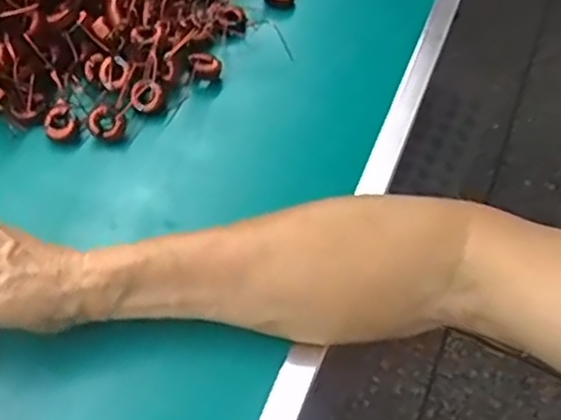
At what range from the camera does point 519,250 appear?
388mm

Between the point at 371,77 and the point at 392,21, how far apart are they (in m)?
0.08

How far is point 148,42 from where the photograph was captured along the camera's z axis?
49.0cm

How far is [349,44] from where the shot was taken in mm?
865

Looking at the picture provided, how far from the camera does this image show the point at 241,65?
0.54 m

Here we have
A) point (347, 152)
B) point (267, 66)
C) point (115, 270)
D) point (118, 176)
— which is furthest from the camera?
point (347, 152)

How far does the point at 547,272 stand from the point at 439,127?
3.226 ft

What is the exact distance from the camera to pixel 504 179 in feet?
4.58

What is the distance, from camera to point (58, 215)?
1.505ft

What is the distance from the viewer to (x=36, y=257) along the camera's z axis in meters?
0.37

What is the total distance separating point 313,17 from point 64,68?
447mm

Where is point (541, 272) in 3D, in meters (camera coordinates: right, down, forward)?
(0.130, 0.031, 0.371)

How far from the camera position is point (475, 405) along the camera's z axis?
1144mm

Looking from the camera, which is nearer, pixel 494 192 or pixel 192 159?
pixel 192 159

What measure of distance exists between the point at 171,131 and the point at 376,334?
7.98 inches

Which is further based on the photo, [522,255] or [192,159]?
[192,159]

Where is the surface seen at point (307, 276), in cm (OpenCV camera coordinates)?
(1.4, 3.7, 39.9)

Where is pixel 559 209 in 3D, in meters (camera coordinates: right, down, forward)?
(0.518, -0.005, 1.375)

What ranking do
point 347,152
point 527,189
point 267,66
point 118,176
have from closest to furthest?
point 118,176 < point 267,66 < point 347,152 < point 527,189

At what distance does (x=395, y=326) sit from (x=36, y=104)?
0.959ft

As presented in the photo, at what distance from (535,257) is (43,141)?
0.33 metres

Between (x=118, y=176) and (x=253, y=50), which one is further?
(x=253, y=50)

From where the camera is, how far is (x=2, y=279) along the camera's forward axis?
0.36 meters
